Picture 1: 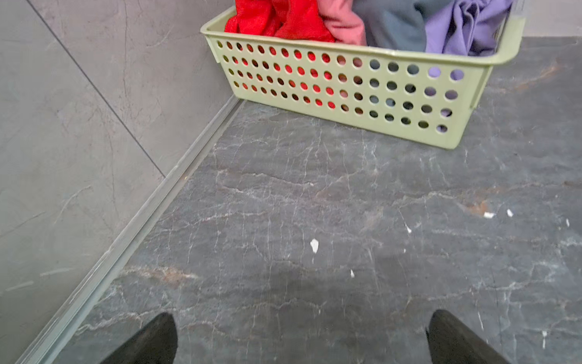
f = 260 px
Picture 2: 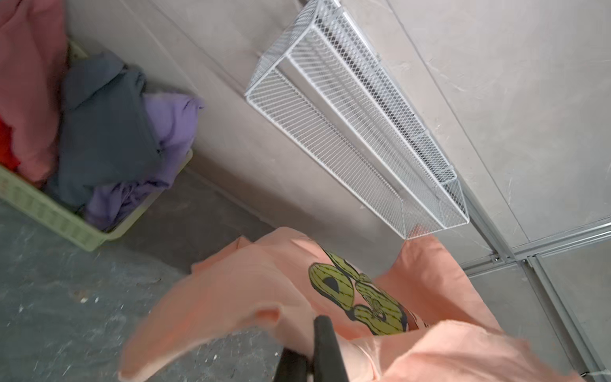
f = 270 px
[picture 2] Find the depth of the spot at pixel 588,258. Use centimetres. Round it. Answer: Close to 66 cm.
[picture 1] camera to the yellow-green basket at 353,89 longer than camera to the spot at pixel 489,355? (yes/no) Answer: yes
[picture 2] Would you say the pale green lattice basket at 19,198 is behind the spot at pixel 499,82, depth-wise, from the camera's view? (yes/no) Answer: no
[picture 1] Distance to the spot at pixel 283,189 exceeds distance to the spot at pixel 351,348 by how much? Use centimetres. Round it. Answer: My estimate is 9 cm.
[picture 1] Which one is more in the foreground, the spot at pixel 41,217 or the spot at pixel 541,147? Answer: The spot at pixel 541,147, I think.
